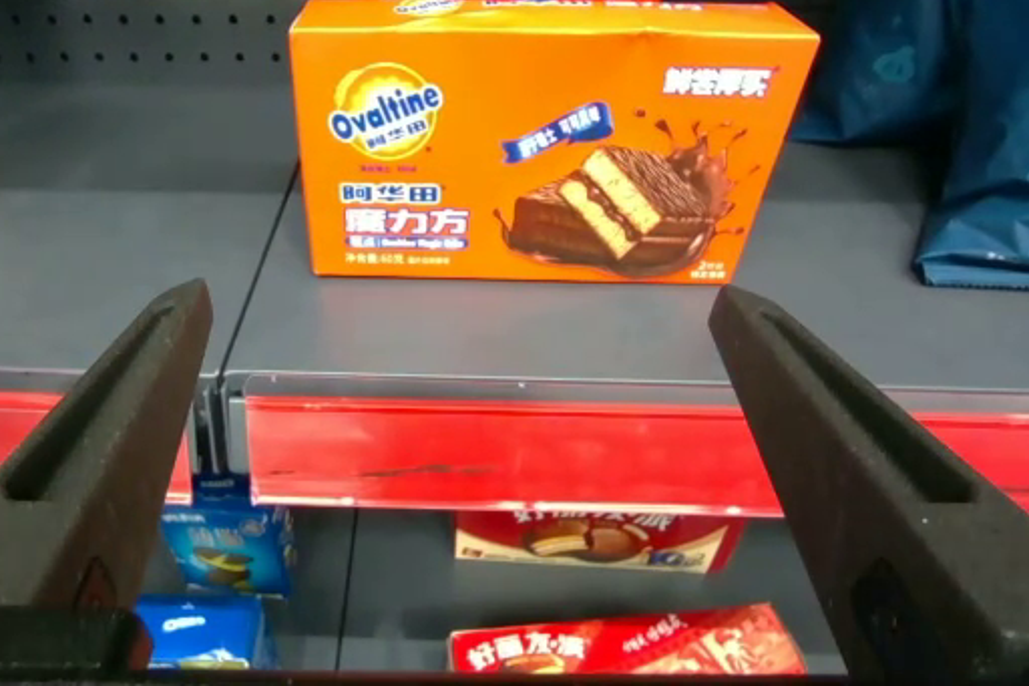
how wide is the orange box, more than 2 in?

Yes

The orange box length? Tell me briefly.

close to 6.9 in

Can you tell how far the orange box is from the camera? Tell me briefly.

It's about 9.3 in away.

